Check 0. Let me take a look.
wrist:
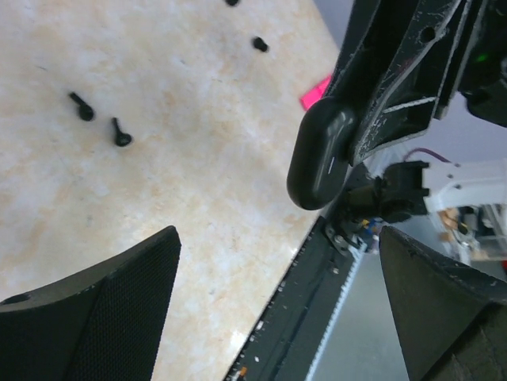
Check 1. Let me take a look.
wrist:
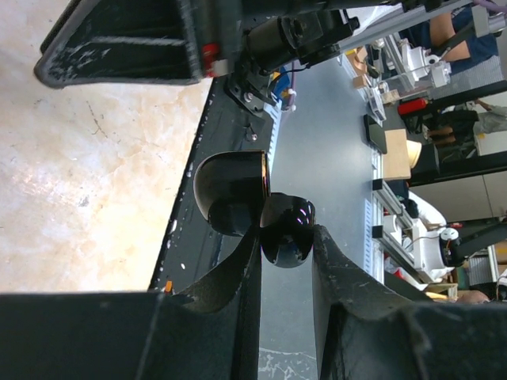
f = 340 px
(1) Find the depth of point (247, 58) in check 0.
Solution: 510 millimeters.
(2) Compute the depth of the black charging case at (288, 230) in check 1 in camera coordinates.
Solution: 125 millimeters.
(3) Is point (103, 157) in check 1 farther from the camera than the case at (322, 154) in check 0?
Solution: Yes.
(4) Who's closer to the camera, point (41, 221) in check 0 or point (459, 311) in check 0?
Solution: Point (459, 311) in check 0.
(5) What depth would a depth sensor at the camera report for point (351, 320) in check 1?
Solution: 61 millimeters.
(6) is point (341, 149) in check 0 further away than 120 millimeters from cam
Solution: Yes.
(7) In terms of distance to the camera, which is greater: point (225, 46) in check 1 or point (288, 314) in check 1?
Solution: Point (288, 314) in check 1.
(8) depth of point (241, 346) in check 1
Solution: 72 millimeters.
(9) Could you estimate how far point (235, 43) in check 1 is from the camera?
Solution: 179 millimeters.
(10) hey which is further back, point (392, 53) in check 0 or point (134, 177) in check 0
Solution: Point (134, 177) in check 0.
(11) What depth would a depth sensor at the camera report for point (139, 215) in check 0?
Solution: 363 millimeters.
